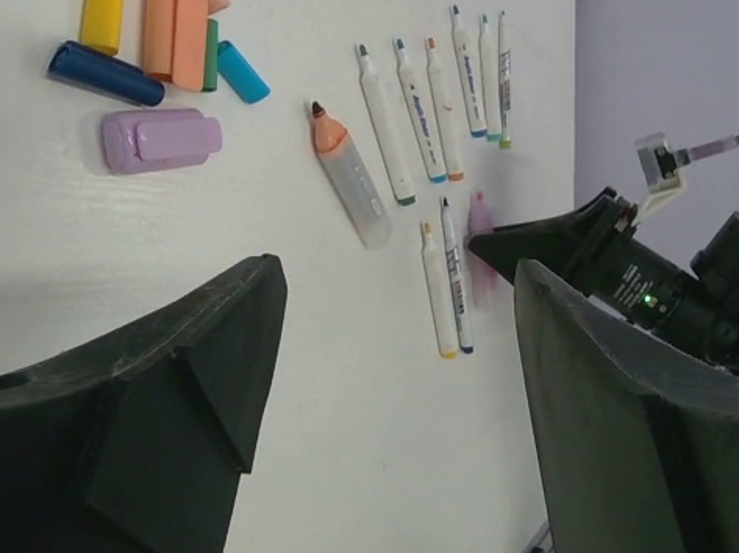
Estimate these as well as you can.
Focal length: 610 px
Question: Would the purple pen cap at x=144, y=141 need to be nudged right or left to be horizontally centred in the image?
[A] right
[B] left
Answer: [A] right

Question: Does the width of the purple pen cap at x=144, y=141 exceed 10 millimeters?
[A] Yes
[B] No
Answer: [A] Yes

